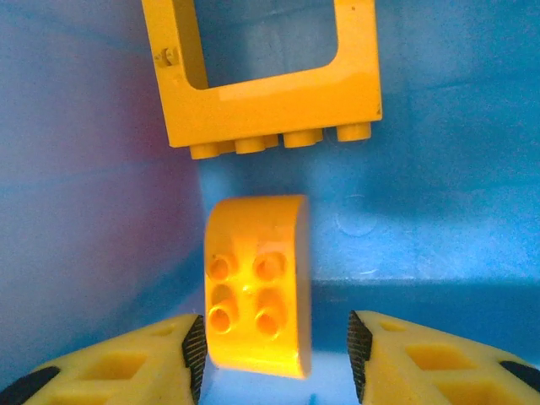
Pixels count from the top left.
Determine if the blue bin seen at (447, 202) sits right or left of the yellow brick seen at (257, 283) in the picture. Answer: Right.
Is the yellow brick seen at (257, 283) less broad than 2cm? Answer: Nope.
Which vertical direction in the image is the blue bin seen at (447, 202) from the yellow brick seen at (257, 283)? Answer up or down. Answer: Up.
